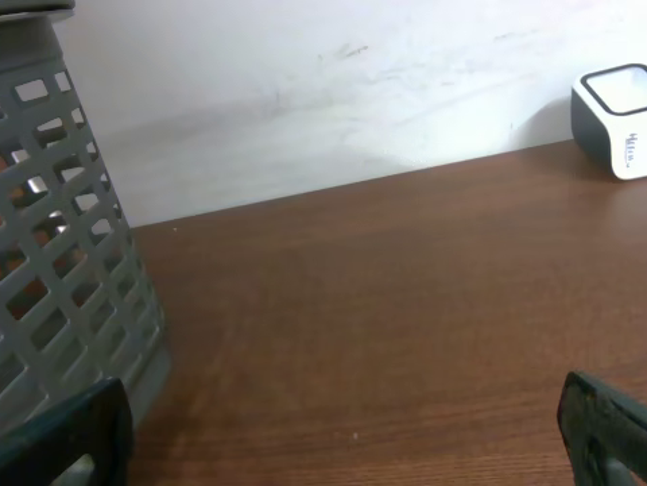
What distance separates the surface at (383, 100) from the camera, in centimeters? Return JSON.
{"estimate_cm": 57.7}
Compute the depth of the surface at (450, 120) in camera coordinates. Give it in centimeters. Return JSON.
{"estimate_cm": 57.7}
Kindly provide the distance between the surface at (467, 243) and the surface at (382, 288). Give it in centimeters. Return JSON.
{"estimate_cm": 10.0}
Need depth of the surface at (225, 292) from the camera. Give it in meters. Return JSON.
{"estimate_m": 0.477}
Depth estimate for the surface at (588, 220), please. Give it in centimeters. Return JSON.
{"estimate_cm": 40.6}
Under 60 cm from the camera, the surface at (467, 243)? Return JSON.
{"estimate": true}
